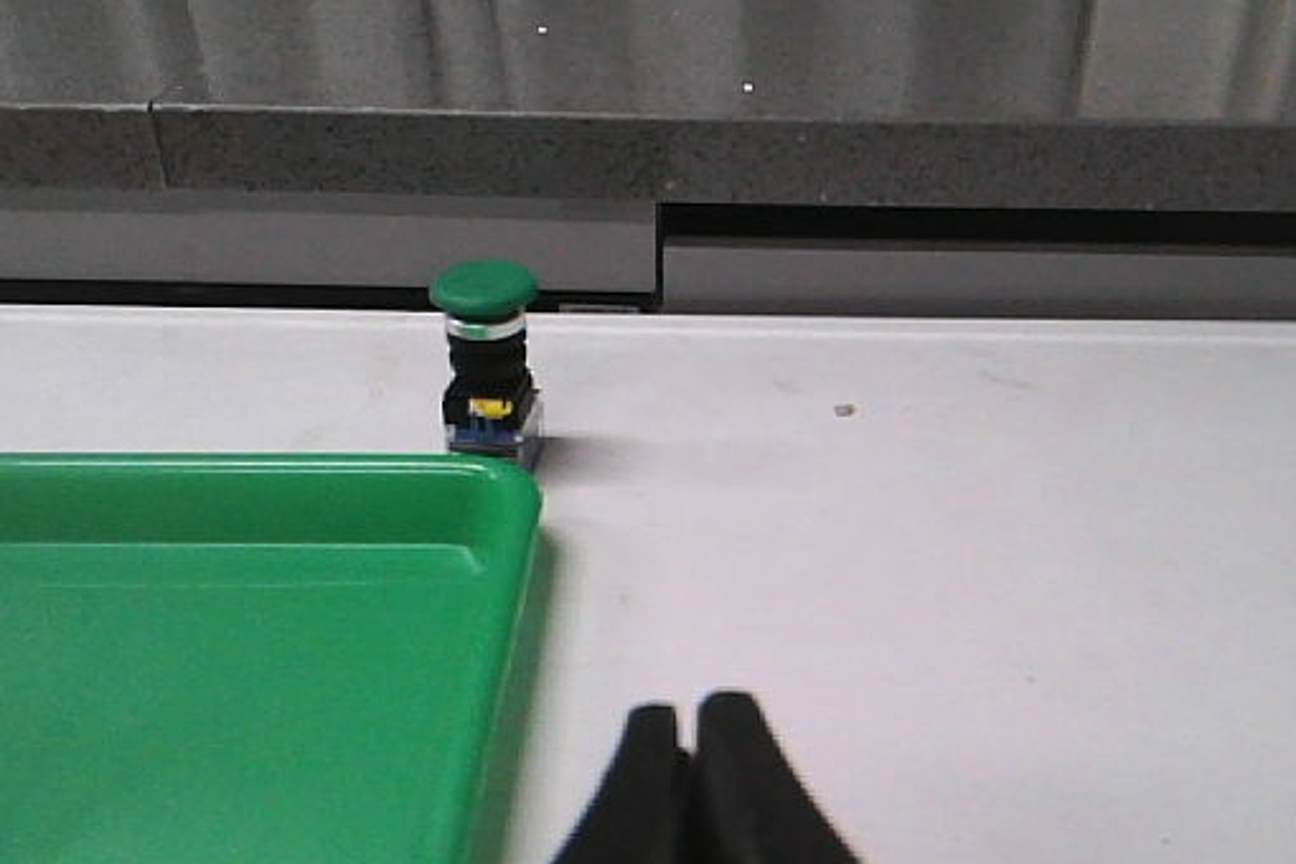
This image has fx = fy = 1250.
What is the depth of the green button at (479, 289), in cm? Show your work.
Real span: about 3.7 cm
Edge pixels: (430, 289), (537, 289)
Span in pixels = 537 - 430 = 107 px
Depth = focal length * real span / span in pixels = 1250 * 3.7 / 107 = 43.2 cm
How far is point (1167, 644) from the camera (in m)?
0.393
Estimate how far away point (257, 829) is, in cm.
32.6
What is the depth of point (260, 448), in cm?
49.0
